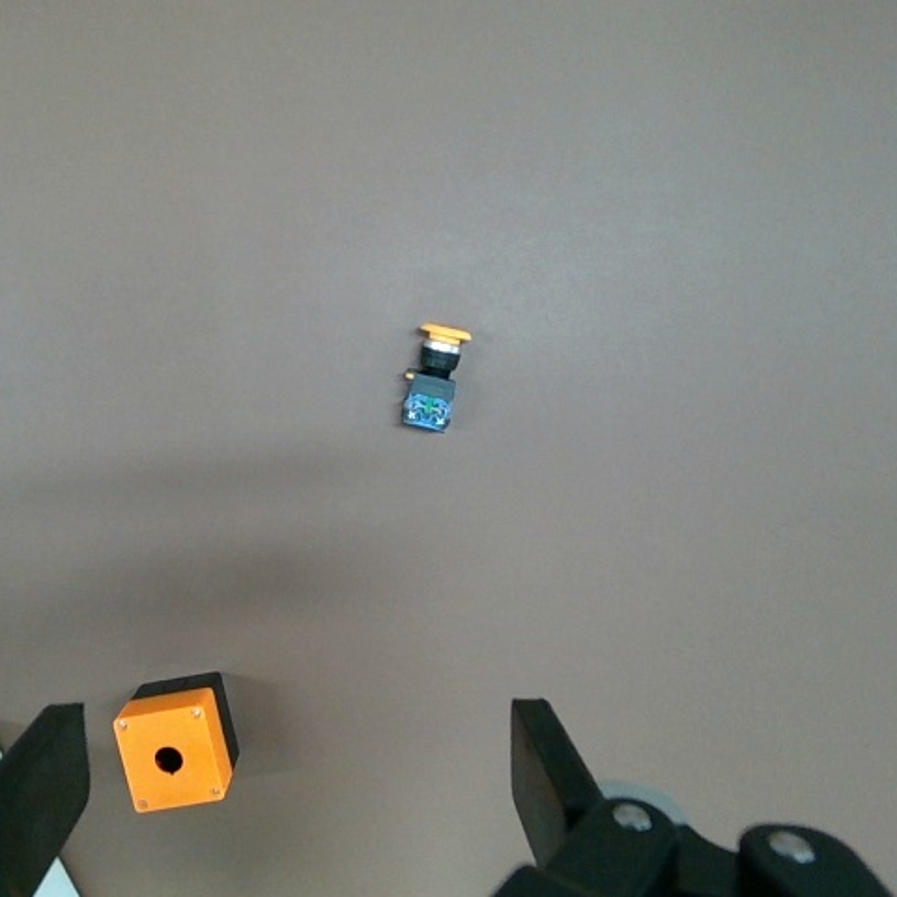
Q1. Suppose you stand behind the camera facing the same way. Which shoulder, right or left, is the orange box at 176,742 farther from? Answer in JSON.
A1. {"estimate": "right"}

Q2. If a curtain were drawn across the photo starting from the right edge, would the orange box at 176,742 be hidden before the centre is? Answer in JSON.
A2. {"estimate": "no"}

